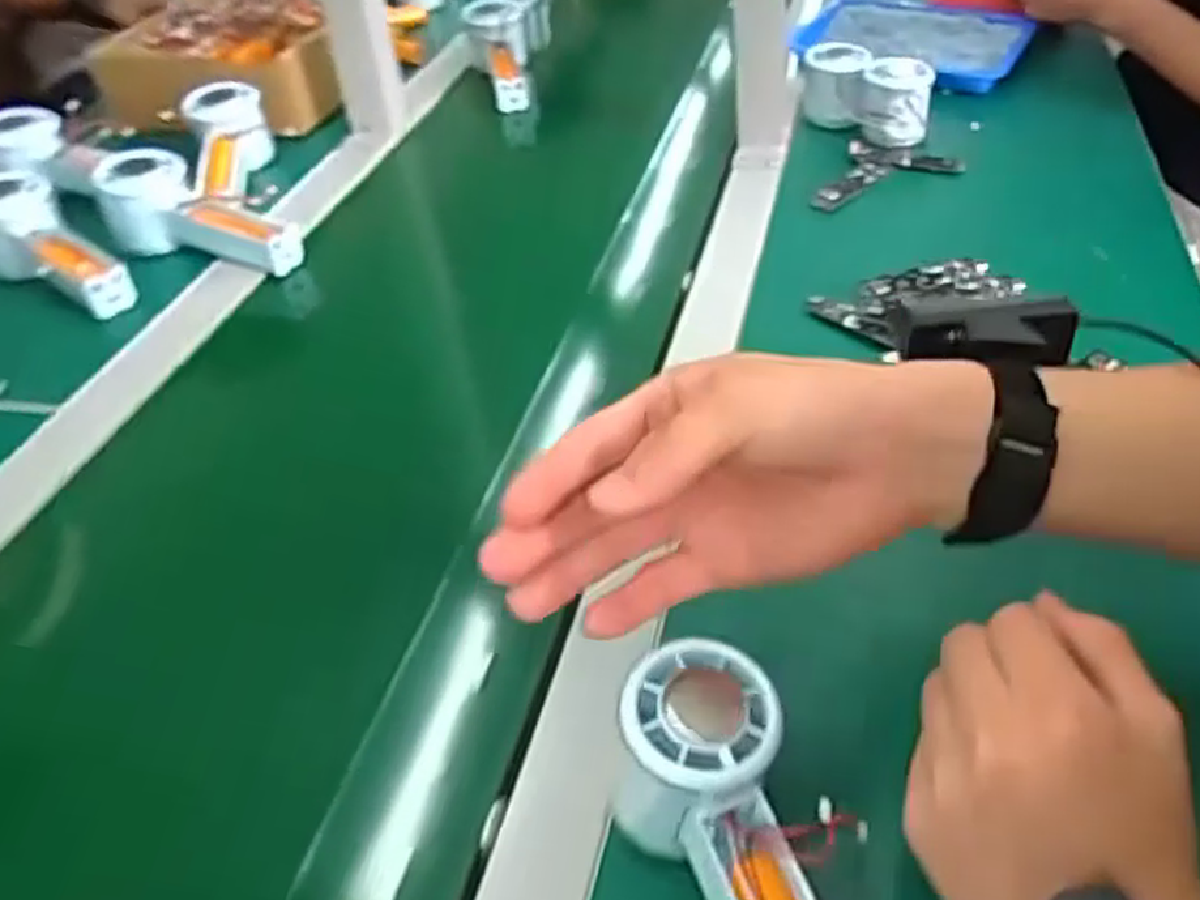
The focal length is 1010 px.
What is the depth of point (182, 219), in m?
0.714
